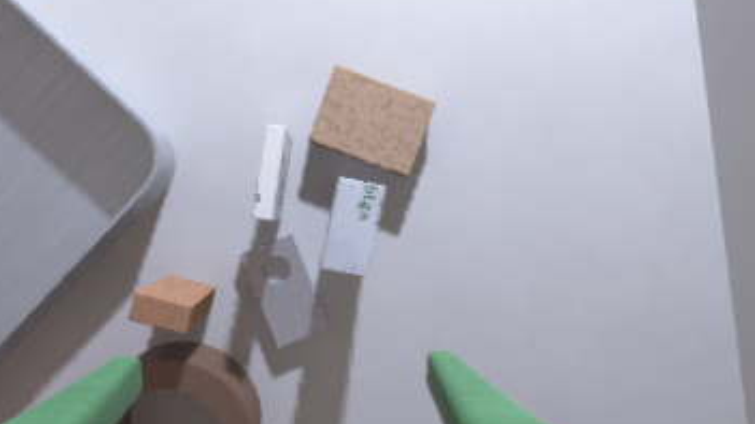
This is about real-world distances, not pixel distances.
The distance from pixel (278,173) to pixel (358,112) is 8.3 cm.
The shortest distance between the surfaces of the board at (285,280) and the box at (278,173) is 1.3 cm.
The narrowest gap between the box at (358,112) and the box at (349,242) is 1.6 cm.
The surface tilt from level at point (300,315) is 0 degrees.
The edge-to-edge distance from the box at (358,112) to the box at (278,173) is 1.1 cm.
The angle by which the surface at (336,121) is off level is 0 degrees.
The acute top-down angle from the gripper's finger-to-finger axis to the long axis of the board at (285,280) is 69 degrees.
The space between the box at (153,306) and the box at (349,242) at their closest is 7.9 cm.
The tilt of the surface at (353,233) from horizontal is 0 degrees.
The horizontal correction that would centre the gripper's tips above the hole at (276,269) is 2.6 cm.
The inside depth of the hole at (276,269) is 0.8 cm.
